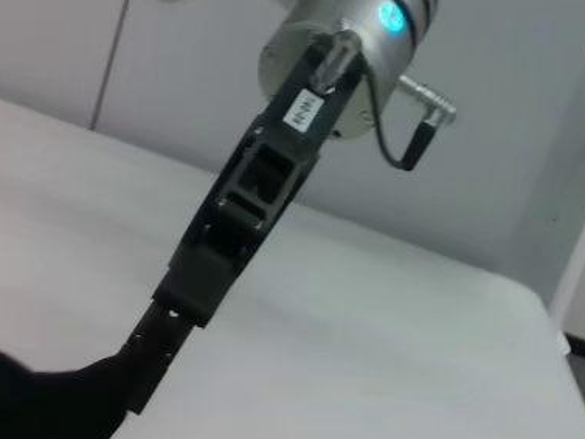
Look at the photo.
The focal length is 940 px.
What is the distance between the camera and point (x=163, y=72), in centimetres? roughly 84.3 centimetres
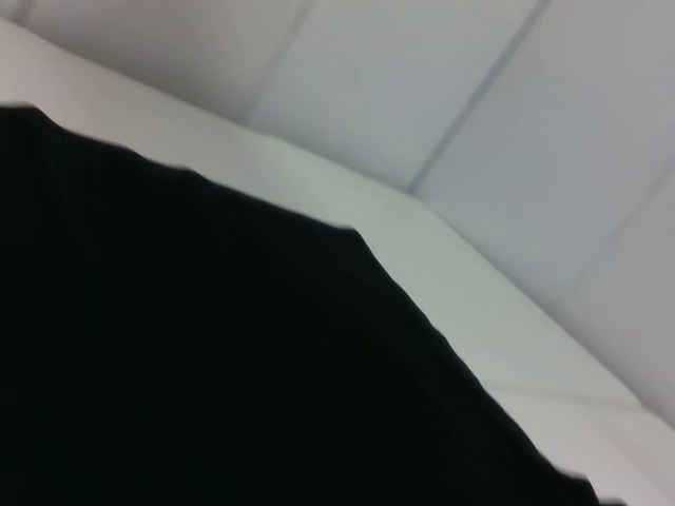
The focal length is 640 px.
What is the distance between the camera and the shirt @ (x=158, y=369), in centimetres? roughly 37.4 centimetres
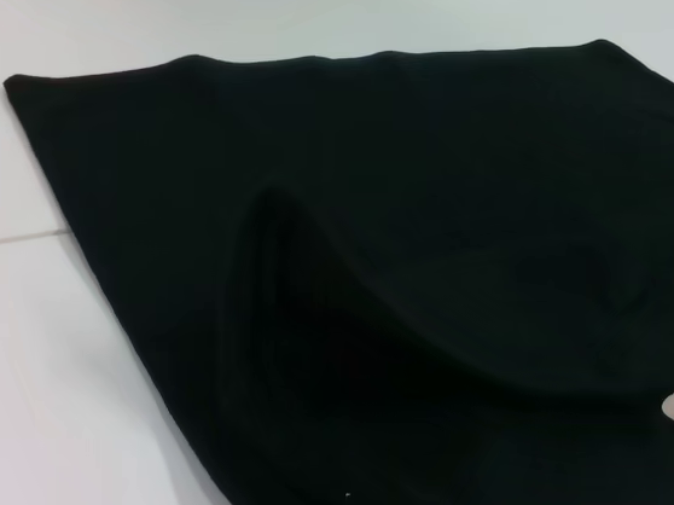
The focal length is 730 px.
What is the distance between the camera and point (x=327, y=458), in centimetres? roughly 26.0 centimetres
